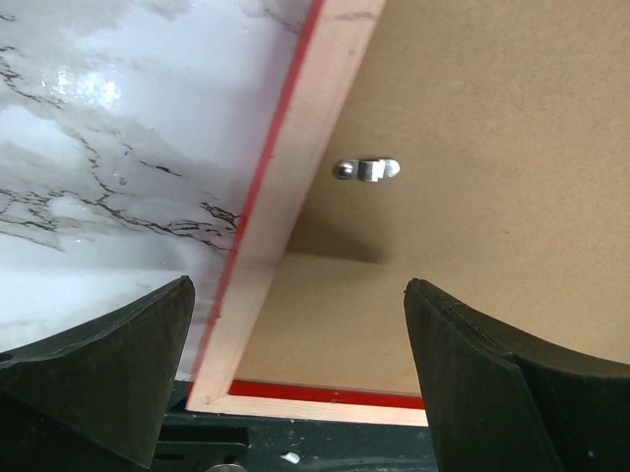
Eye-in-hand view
**If the gripper were to line up with the small metal clip located at (377, 169), would it shift left or right?**
right

**I'm aiming for the brown backing board located at (497, 100): left or right from here?**
right

**Along the gripper's forward direction, how far do the fingertips have left to the small metal clip located at (377, 169)? A rough figure will do.**
0.03 metres

**Please report the distance between the lens and the brown backing board located at (497, 100). A rough figure will do.**
0.13 metres

